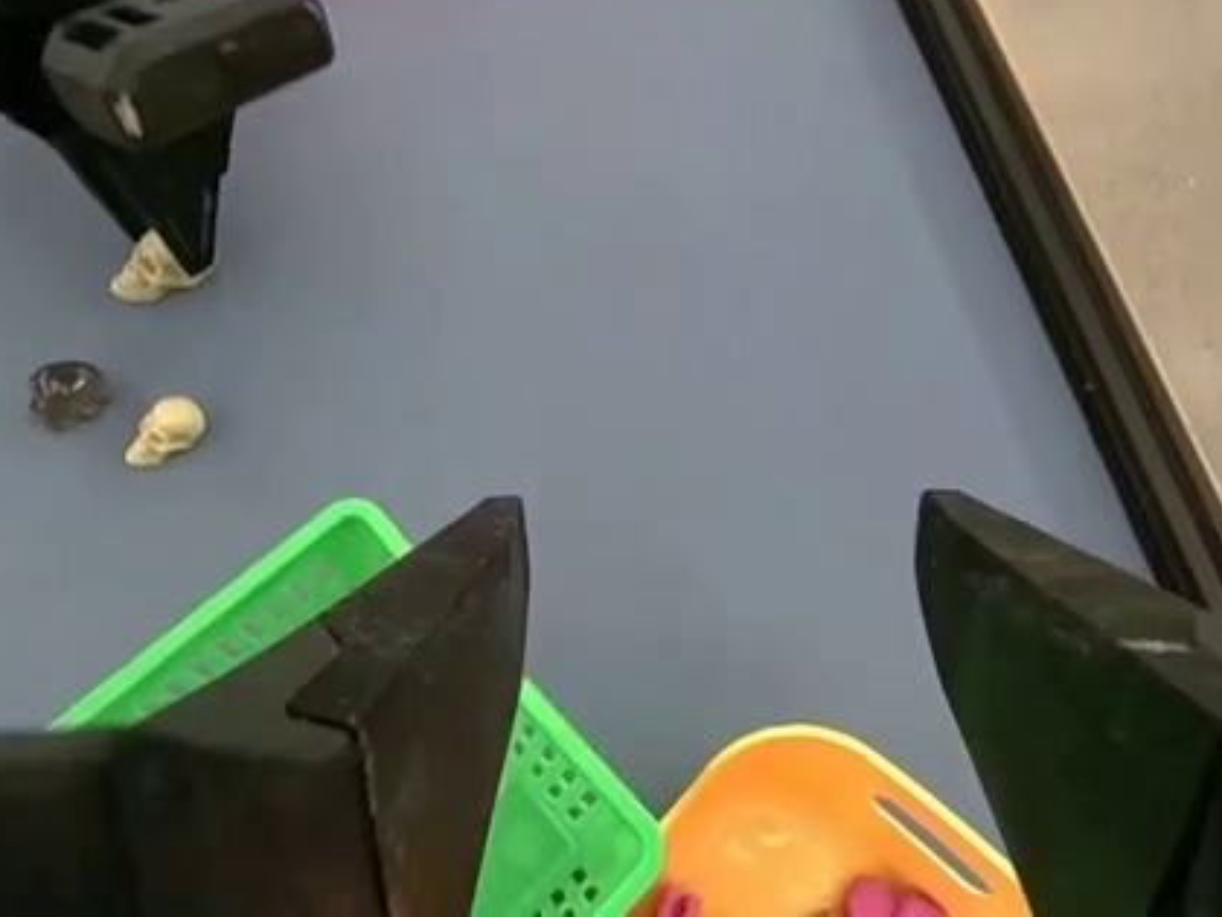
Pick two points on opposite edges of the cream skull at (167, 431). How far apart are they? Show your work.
True span: about 2.6 cm
Opposite edges: (134, 465), (196, 403)
Span in the image = sqrt((196 - 134)^2 + (465 - 403)^2) = 88 px
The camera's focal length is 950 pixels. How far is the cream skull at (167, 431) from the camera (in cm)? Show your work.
Depth = focal length * true span / span in the image = 950 * 2.6 / 88 = 28.1 cm
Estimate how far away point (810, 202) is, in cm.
34.4
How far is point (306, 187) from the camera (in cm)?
33.3
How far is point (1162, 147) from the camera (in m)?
1.401
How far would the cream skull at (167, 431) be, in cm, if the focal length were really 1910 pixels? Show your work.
Depth = focal length * true span / span in the image = 1910 * 2.6 / 88 = 56.4 cm
